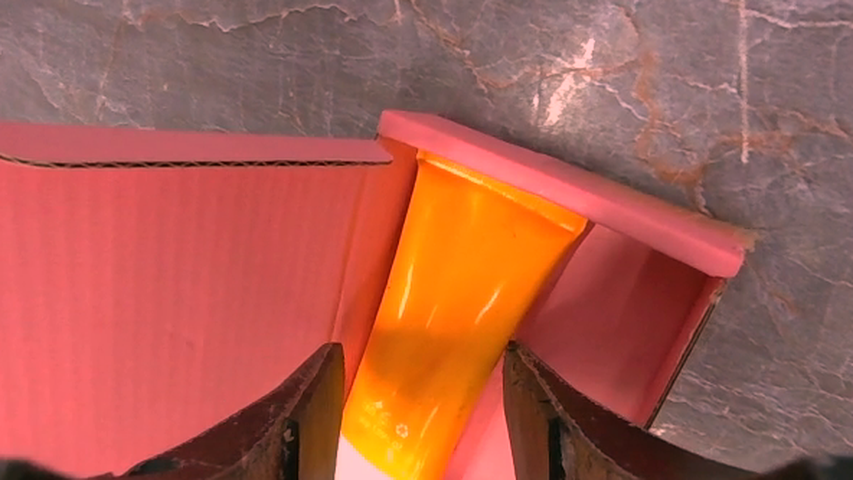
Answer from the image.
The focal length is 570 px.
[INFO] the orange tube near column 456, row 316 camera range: 13.7 cm
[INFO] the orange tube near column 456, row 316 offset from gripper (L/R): 0.8 cm right
